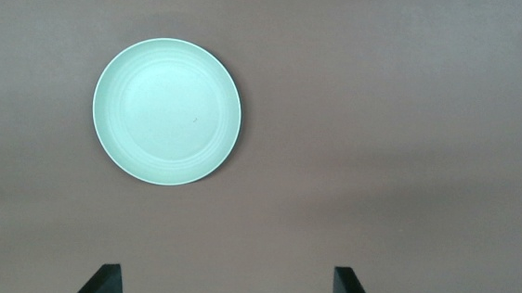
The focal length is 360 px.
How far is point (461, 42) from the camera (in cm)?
57.4
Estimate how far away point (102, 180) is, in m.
0.595
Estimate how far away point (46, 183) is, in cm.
59.3
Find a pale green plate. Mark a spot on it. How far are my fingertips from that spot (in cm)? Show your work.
Where the fingertips would meet: at (231, 273), depth ≈ 16.4 cm
Pale green plate: at (166, 102), depth ≈ 57.2 cm
Forward = object depth - fingertip depth = 57.2 - 16.4 = 40.8 cm
Right of the fingertips ≈ -12.9 cm
Down from the fingertips ≈ -12.5 cm
Total distance = √(forward² + right² + down²) = √(40.8² + (-12.9)² + (-12.5)²) = 44.6 cm
